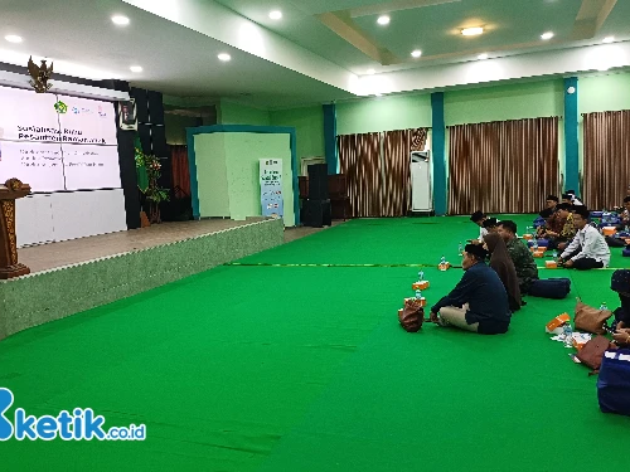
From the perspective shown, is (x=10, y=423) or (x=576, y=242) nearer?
(x=10, y=423)

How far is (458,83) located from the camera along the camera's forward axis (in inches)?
508

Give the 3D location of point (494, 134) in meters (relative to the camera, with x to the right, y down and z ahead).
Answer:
(4.71, -2.68, 13.71)

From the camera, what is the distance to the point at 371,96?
46.8 ft

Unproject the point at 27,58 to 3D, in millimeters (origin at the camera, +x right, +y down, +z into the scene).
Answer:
(-4586, -2829, 8188)

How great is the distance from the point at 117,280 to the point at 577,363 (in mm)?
5115

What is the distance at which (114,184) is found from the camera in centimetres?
1004

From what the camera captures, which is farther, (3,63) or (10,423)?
(3,63)

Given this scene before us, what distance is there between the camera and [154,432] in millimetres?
2880

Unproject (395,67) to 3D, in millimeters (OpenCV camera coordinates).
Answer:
(2013, -4252, 13107)

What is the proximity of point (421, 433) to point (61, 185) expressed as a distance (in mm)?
8046

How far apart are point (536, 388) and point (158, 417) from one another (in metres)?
2.29

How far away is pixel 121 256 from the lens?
6475 millimetres

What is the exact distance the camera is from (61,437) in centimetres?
292

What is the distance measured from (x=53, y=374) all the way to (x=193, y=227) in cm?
620

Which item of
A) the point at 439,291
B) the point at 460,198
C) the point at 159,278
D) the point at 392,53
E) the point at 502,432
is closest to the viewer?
the point at 502,432

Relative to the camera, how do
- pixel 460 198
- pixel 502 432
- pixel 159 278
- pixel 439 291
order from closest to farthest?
pixel 502 432 < pixel 439 291 < pixel 159 278 < pixel 460 198

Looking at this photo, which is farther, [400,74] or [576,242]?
[400,74]

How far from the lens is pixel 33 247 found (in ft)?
26.1

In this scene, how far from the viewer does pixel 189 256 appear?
7816 mm

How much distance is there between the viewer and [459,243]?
9.18 metres

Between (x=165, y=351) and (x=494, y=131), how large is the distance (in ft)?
38.5

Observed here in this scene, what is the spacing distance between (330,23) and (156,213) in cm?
572
